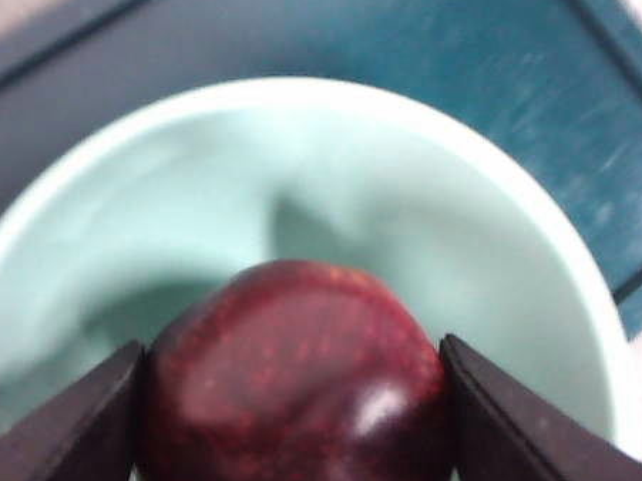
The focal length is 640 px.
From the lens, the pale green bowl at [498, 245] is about 13.4 cm away.
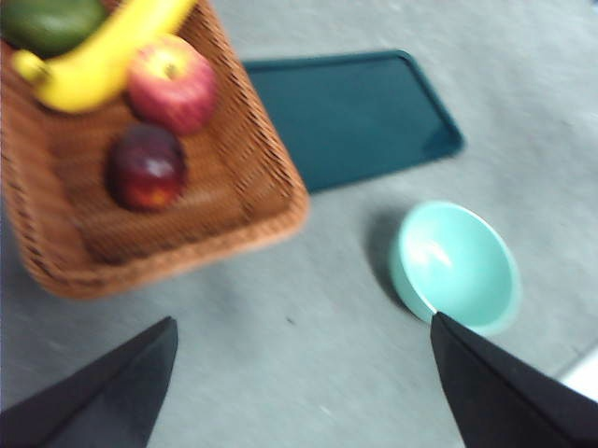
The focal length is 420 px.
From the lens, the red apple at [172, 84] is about 32.9 cm away.
